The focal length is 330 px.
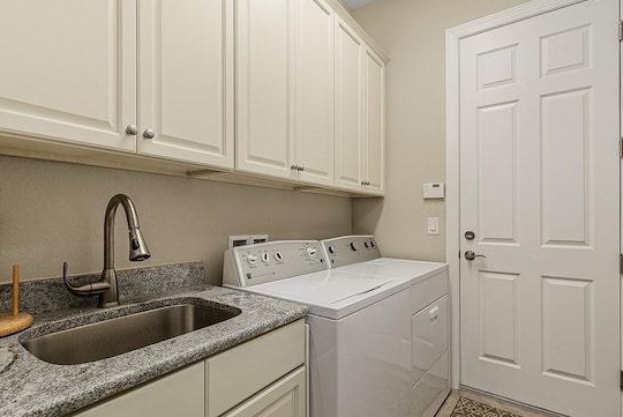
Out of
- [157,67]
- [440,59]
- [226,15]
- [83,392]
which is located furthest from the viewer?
[440,59]

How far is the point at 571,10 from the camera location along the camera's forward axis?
1.98 meters

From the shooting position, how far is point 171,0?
1.13 meters

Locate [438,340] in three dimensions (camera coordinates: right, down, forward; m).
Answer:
(0.79, 0.82, 2.02)

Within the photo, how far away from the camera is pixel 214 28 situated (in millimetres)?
1273

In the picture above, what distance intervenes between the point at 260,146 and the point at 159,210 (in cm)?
52

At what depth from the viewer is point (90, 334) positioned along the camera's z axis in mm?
1047

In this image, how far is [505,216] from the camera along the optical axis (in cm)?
213

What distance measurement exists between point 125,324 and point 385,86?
237 cm

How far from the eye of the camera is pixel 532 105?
6.80ft

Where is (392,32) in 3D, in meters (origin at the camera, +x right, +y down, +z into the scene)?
(0.63, -1.36, 2.63)

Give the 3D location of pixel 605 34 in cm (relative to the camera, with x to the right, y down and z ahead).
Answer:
(164, -97, 188)

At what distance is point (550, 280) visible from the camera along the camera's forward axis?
1.99 m

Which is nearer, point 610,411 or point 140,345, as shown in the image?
point 140,345

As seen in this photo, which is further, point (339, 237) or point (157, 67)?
point (339, 237)

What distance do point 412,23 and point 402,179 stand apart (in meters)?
1.17

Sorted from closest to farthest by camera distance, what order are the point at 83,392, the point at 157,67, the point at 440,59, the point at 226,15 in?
the point at 83,392 < the point at 157,67 < the point at 226,15 < the point at 440,59

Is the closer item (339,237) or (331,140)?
(331,140)

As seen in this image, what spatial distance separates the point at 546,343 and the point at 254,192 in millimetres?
1978

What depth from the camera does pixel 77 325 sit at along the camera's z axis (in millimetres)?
1014

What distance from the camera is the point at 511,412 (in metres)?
1.96

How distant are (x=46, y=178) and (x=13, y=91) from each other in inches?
15.8

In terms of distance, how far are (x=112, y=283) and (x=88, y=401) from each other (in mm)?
636
